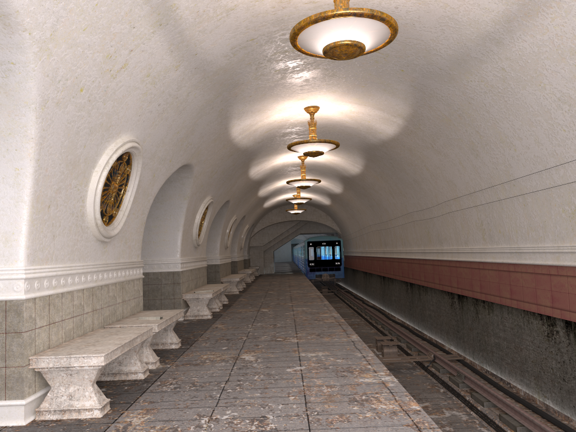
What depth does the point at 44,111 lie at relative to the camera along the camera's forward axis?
3.86 metres

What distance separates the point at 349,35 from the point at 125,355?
3917 mm

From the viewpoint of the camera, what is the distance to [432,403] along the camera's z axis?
7.70 meters

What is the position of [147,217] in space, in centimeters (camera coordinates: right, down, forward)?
(-279, 4, 992)

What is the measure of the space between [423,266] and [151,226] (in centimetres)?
676

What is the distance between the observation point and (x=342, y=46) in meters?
4.50

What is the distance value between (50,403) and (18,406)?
229 mm

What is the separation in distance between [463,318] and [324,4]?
7164 mm

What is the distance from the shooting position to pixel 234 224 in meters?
18.1

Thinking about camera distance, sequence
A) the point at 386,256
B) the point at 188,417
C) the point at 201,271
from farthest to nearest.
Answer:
the point at 386,256 → the point at 201,271 → the point at 188,417

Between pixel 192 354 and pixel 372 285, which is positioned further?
pixel 372 285

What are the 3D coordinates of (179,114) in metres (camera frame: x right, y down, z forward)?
(-1.44, -1.35, 6.62)

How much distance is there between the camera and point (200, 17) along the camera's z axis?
4926 mm

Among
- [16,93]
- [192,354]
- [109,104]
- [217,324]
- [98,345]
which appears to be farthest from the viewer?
[217,324]

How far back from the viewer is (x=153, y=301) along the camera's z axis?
992 cm

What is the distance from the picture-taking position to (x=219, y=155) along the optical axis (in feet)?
32.5

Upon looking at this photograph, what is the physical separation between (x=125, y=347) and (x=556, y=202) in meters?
5.30

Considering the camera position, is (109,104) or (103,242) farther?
(103,242)

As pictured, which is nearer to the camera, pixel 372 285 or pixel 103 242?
pixel 103 242

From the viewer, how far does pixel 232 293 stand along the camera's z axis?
16.0 meters

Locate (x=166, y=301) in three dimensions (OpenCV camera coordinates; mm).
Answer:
(-2411, 1706, 9922)

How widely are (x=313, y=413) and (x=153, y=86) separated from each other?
3695 millimetres

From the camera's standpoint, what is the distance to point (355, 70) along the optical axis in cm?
754
